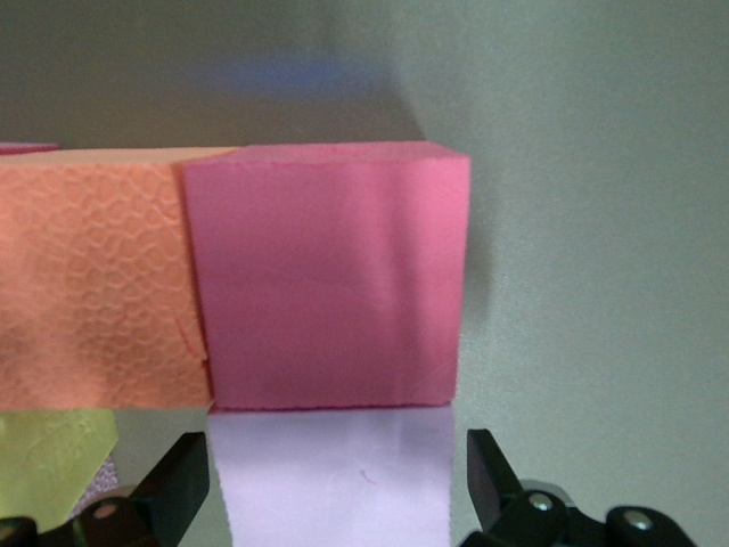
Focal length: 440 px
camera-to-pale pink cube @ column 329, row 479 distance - 115 millimeters.
